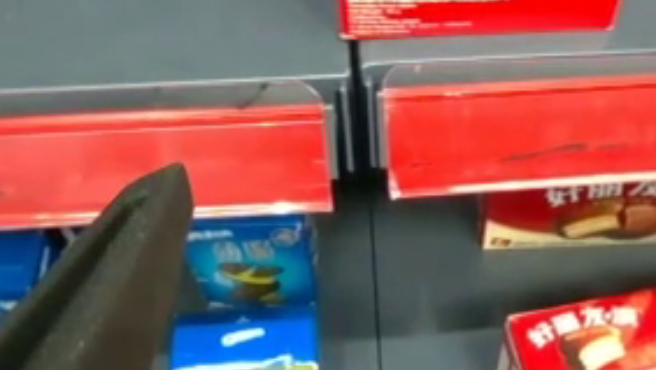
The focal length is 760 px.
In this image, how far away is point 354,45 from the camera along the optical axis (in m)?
0.275

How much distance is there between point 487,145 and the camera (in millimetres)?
257

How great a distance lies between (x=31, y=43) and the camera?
301mm

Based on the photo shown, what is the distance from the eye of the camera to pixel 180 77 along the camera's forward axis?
0.283 metres

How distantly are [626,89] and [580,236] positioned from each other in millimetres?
427

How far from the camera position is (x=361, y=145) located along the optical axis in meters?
0.274

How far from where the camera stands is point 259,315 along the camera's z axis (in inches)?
20.22

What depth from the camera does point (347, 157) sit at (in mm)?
270

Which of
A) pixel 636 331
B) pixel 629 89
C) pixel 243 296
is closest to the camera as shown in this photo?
pixel 629 89

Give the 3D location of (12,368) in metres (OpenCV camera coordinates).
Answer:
(-0.034, 0.020, 0.088)

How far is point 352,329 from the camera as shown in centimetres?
62.7

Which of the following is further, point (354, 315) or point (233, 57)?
point (354, 315)

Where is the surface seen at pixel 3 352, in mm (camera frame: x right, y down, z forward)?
(-35, 19, 88)

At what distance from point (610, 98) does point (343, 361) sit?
1.356ft

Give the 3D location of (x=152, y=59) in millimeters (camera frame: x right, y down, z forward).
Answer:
(-64, -46, 293)

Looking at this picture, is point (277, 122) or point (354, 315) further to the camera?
point (354, 315)

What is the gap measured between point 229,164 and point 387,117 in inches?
2.23

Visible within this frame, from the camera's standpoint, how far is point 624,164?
10.18 inches

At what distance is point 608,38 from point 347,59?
0.092 m

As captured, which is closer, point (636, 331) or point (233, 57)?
point (233, 57)

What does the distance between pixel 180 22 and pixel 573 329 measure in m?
0.339

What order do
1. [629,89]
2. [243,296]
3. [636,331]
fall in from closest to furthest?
[629,89] → [636,331] → [243,296]

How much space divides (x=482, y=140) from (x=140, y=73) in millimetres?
127
